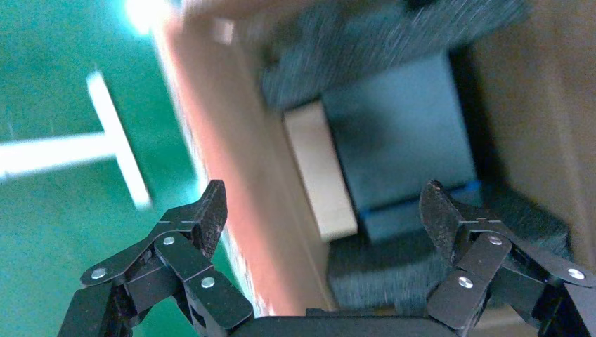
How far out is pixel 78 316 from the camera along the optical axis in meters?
0.077

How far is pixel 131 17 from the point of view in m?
0.317

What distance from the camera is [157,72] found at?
332 millimetres

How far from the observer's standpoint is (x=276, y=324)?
7.3 centimetres

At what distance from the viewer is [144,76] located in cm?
33.4

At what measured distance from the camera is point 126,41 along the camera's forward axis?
32.5cm
